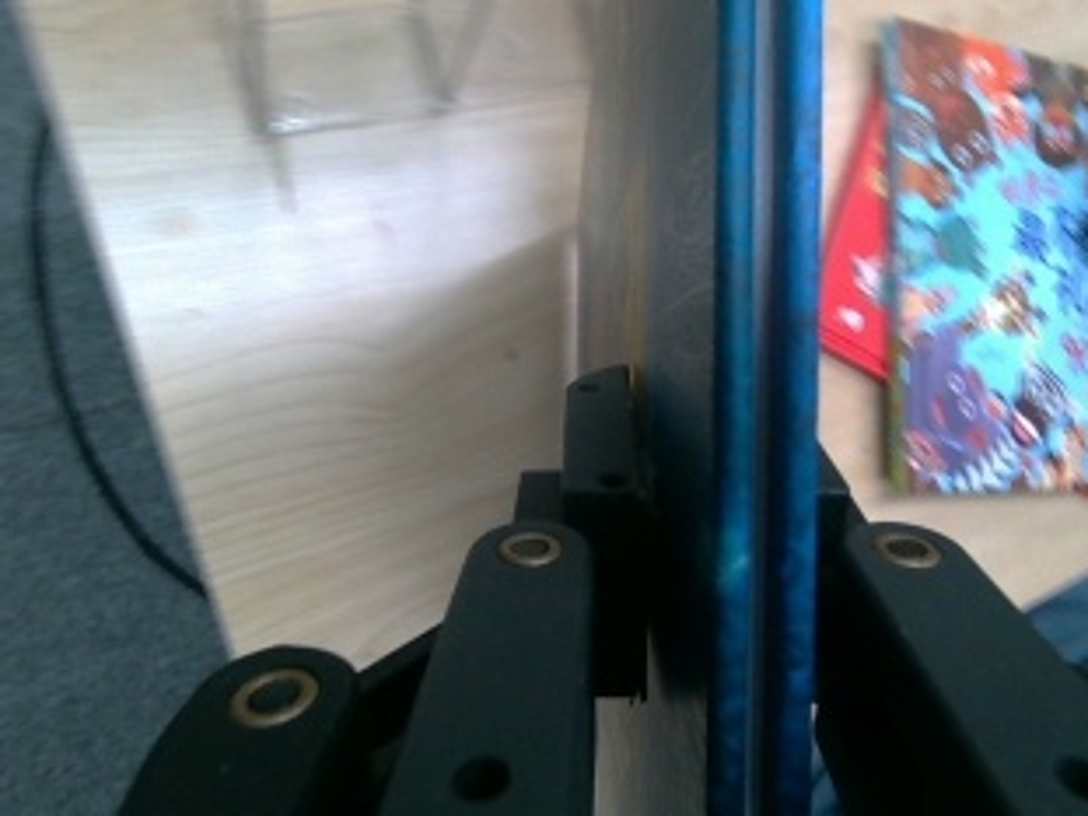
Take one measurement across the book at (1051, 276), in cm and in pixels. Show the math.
Actual size ≈ 25.4 cm
Edge pixels: (1047, 62), (1055, 489)
Size in the image = √((1055 - 1047)² + (489 - 62)²) = 427 px
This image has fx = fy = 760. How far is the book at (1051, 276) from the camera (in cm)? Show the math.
Depth = focal length × actual size / size in the image = 760 × 25.4 / 427 = 45.2 cm
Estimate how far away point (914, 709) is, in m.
0.059
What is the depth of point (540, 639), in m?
0.063
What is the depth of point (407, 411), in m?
0.327
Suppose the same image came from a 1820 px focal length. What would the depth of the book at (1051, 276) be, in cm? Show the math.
Depth = focal length × actual size / size in the image = 1820 × 25.4 / 427 = 108.3 cm
